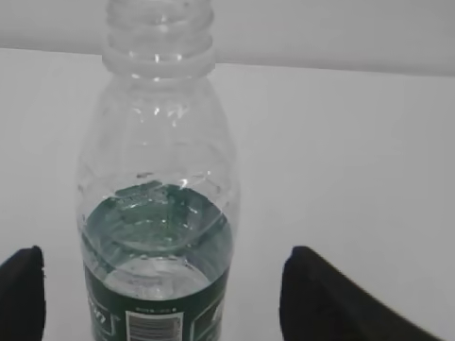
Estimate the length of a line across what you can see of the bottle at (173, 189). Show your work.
Real size ≈ 11.3 cm
Endpoints: (77, 189), (238, 189)
Size in pixels = 238 − 77 = 161 px
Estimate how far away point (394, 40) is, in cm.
46.7
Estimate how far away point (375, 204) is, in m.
0.32
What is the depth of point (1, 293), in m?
0.09
